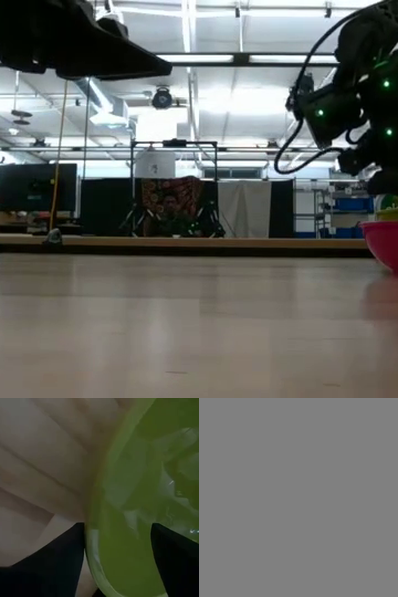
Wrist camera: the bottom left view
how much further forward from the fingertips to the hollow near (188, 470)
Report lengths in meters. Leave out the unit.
0.078
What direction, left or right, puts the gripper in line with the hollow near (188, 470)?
right
